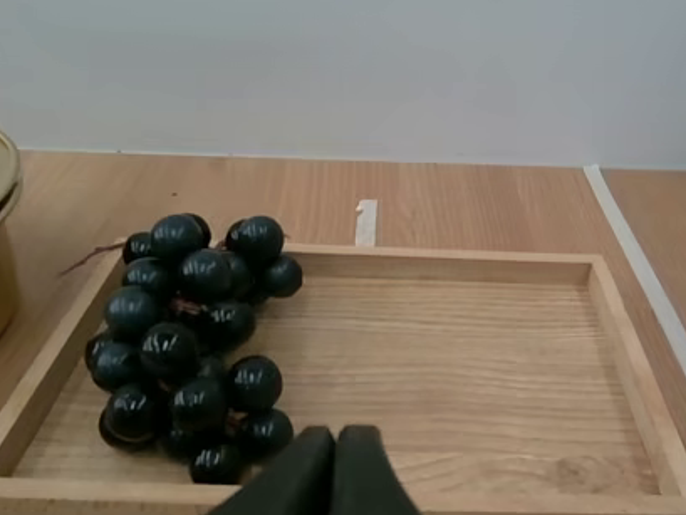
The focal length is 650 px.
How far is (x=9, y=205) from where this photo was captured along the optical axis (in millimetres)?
302

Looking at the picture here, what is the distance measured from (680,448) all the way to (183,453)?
0.618 ft

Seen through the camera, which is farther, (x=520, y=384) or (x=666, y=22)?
(x=666, y=22)

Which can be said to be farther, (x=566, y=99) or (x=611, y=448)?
(x=566, y=99)

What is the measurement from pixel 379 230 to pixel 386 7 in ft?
0.488

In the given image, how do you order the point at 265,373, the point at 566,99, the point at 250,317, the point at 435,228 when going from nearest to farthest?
the point at 265,373 < the point at 250,317 < the point at 435,228 < the point at 566,99

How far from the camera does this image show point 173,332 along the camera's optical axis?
0.244 metres

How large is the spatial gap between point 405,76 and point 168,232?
0.239 meters

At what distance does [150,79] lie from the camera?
1.550 ft

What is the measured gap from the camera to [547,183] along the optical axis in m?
0.454

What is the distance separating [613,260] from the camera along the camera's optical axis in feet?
1.230

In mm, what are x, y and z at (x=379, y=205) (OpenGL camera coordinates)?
(25, 35, -435)

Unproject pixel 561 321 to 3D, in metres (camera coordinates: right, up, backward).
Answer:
(0.111, -0.032, -0.319)

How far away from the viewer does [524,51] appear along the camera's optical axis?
1.427 ft

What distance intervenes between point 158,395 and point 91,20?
307 millimetres

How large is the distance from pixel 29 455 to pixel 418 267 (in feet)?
0.641

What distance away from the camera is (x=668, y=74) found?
433 millimetres

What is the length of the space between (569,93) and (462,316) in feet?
0.707

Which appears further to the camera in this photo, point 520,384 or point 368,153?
point 368,153

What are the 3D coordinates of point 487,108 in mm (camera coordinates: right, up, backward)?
(104, 107, -459)

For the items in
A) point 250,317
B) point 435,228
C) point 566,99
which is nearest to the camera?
point 250,317

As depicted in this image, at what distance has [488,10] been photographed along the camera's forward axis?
16.69 inches

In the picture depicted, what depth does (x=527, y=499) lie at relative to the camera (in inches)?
8.64
